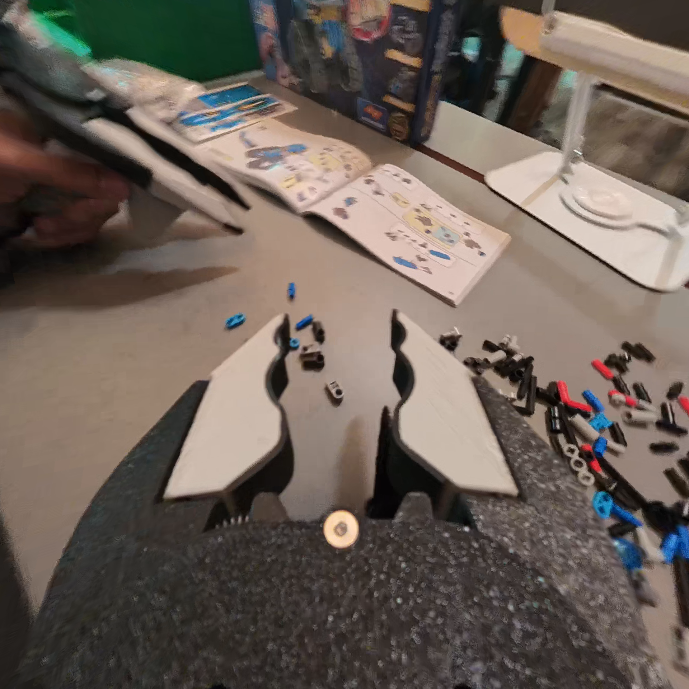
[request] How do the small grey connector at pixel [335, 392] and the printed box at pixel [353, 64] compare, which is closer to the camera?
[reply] The small grey connector.
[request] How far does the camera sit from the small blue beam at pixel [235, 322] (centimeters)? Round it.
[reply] 22cm.
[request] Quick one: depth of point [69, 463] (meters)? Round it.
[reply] 0.16m.
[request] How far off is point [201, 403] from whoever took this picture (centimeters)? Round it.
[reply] 8cm.
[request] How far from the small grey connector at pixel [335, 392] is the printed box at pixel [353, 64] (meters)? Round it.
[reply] 0.43m.
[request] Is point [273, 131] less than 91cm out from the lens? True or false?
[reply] True.
